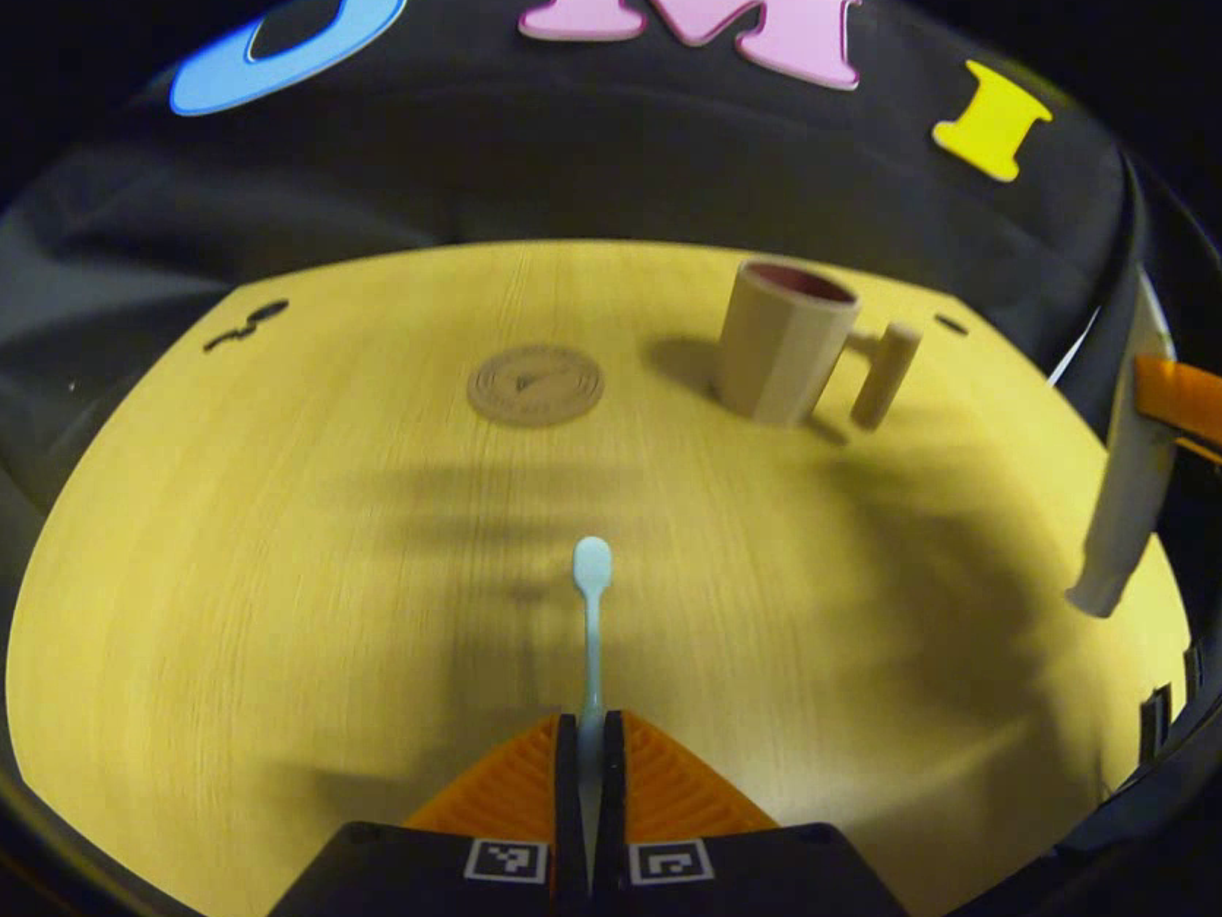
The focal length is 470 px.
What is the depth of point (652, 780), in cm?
9.4
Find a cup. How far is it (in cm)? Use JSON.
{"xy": [779, 341], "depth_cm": 24.3}
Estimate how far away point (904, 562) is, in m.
0.233
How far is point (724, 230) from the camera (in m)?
0.491
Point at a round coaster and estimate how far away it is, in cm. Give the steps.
Pixel: (535, 385)
Opposite edges: (468, 387), (602, 387)
Size in pixels = 602 − 468 = 134 px
Actual size ≈ 9.4 cm
Depth = focal length × actual size ÷ size in pixels = 470 × 9.4 ÷ 134 = 33.0 cm
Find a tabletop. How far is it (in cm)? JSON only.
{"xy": [246, 563], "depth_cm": 20.8}
